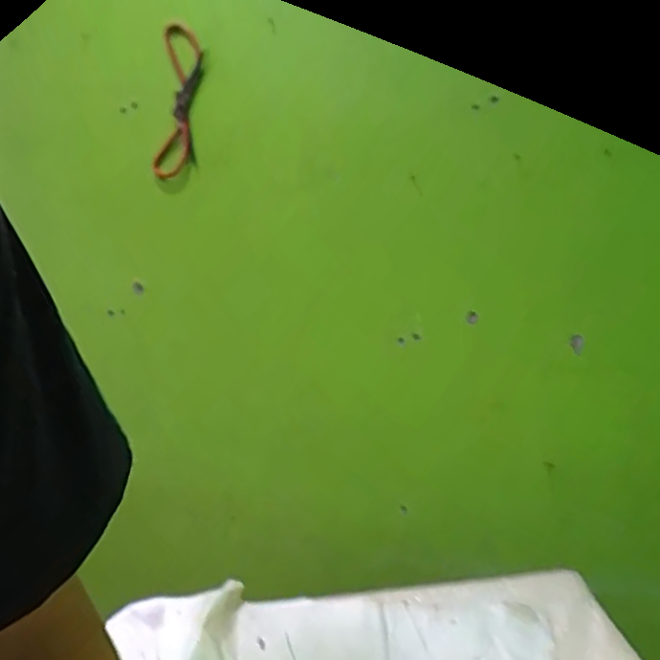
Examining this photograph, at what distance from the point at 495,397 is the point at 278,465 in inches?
18.42

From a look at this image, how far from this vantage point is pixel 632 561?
1.067 m

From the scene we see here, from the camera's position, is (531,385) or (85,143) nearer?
(531,385)

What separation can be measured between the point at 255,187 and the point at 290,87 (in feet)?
0.486

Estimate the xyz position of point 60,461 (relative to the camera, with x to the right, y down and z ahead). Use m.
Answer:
(-0.128, 0.063, 0.304)

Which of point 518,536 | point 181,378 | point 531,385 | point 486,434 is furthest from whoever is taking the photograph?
point 181,378

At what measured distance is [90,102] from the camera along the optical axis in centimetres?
99.5

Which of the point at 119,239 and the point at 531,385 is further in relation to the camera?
the point at 119,239

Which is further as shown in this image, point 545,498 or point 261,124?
point 545,498

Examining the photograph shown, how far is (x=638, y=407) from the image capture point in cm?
84.4

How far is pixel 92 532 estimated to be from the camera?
0.315 metres

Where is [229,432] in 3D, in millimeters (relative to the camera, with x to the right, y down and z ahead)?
(-189, 192, 1196)

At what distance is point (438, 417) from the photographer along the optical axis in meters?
0.965

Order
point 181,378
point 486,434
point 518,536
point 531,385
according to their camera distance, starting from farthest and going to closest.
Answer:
point 181,378 → point 518,536 → point 486,434 → point 531,385

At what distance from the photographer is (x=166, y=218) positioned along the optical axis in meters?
1.023

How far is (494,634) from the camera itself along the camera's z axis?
0.739m

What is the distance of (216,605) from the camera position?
74.5cm

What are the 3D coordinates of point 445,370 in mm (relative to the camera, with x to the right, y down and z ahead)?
(162, 57, 896)

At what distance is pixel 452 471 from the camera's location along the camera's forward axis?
1016 mm

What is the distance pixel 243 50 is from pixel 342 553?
86.6 cm

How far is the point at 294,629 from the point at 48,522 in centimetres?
54.5

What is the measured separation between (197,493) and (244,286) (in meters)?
0.468

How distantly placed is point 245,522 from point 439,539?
15.23 inches
